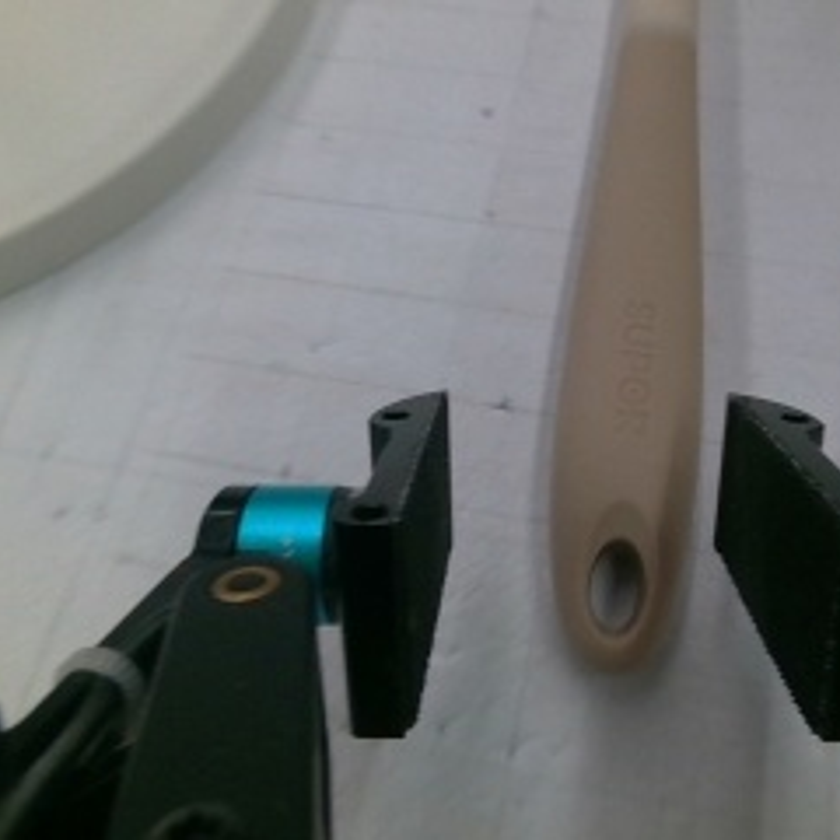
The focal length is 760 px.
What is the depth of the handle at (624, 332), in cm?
13.0
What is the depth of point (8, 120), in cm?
15.7
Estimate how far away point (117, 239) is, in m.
0.159
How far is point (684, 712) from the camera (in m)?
0.119
